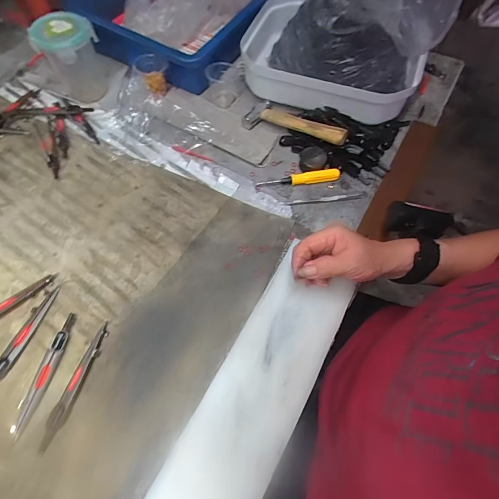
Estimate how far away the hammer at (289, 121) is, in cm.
49.7
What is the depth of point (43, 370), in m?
0.356
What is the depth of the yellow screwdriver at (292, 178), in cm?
47.3
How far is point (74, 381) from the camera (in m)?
0.350
